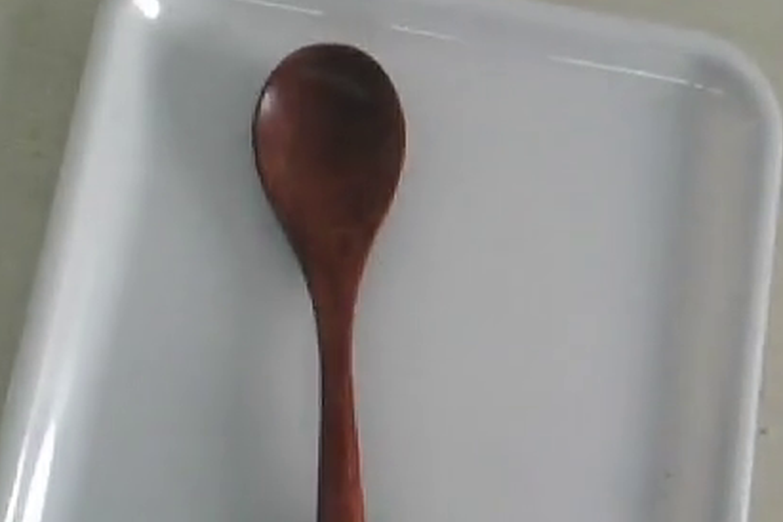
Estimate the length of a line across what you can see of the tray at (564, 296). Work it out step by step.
True size ≈ 20.2 cm
Edges: (11, 398), (749, 466)
Apparent size = √((749 - 11)² + (466 - 398)²) = 741 px
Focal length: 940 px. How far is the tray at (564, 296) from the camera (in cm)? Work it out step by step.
Depth = focal length × true size / apparent size = 940 × 20.2 / 741 = 25.6 cm
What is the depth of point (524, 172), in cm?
27.9
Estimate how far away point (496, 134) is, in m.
0.280
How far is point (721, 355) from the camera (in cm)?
27.4
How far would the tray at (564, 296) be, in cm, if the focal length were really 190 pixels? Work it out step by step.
Depth = focal length × true size / apparent size = 190 × 20.2 / 741 = 5.2 cm
